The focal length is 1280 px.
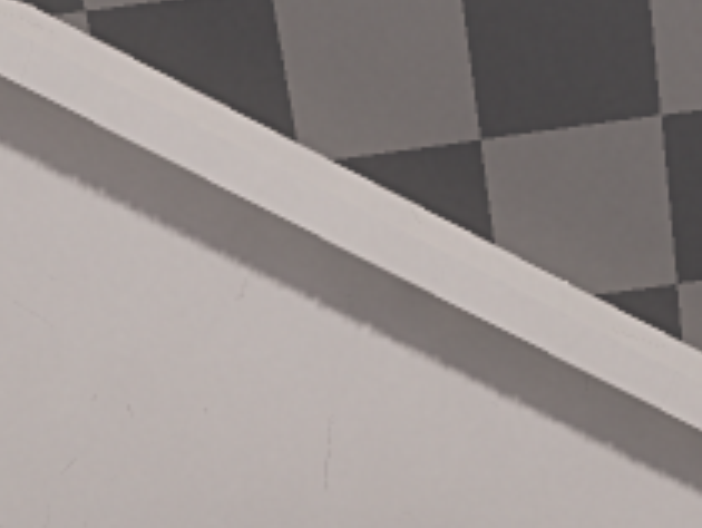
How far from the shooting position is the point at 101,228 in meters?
0.158

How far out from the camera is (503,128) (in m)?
0.154

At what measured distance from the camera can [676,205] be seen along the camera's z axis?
15.6cm

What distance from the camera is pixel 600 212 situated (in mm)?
157

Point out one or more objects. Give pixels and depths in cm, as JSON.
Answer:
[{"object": "tray", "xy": [195, 439], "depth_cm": 16.7}]

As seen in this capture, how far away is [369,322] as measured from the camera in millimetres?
160

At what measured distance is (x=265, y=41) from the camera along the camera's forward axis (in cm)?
15.1

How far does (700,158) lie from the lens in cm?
15.4

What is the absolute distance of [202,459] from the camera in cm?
16.8
